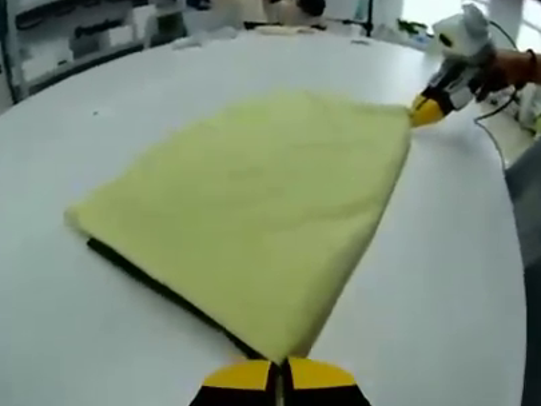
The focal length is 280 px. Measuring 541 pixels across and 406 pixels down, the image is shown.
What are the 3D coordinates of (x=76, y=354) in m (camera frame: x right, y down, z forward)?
(-0.110, 0.082, 0.115)

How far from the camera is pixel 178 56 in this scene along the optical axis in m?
0.747

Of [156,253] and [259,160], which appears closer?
[156,253]

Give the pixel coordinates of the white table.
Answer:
[2, 311]

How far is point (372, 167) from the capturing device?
249 millimetres

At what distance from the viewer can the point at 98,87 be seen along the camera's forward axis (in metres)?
0.539

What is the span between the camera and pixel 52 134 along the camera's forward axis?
1.133ft

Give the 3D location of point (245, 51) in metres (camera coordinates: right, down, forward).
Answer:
(-0.077, -0.461, 0.773)

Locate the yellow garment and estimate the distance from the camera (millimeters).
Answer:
[257, 198], 200 millimeters

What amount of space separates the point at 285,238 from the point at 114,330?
0.116 meters

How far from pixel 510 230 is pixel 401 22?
4130 mm

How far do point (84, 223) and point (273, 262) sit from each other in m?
0.151

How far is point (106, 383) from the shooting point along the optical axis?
0.106 metres

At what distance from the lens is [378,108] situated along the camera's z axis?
1.232ft

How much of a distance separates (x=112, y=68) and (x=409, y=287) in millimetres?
935

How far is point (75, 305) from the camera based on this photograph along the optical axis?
139 millimetres

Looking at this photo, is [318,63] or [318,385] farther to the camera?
[318,63]

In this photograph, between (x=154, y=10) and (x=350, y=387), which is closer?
(x=350, y=387)

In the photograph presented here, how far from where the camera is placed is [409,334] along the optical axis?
0.439ft
